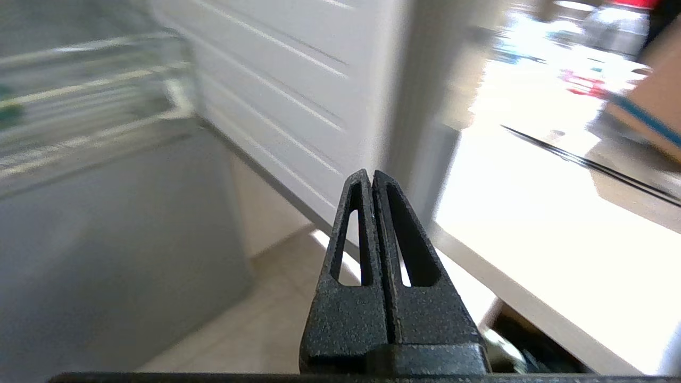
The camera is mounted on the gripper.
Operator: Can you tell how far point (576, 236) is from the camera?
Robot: 16.2in
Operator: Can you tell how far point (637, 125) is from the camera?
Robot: 22.1in
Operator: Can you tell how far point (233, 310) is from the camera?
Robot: 48.5in
